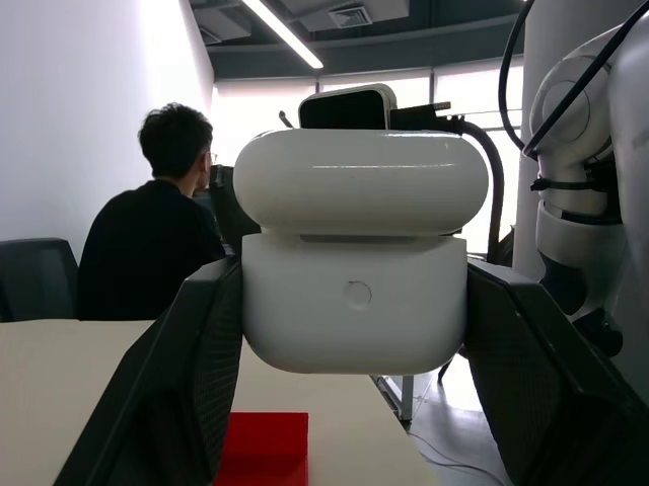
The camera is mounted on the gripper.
Question: dist the surface at (146, 338) to the case at (355, 295)? Round it.
Answer: approx. 4cm

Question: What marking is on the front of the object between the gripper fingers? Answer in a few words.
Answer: A small faint circle

Question: The case at (355, 295) and the surface at (172, 345): which is further from the camera?
Answer: the case at (355, 295)

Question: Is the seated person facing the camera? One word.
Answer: No

Question: If I'm looking through this camera, how far away is the surface at (350, 228)? Round it.
Answer: approx. 8cm

Question: How far are the surface at (437, 312) and the surface at (172, 345) from each other? Round it.
Answer: approx. 5cm

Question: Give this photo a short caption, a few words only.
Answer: Gripper holding a white earbud case

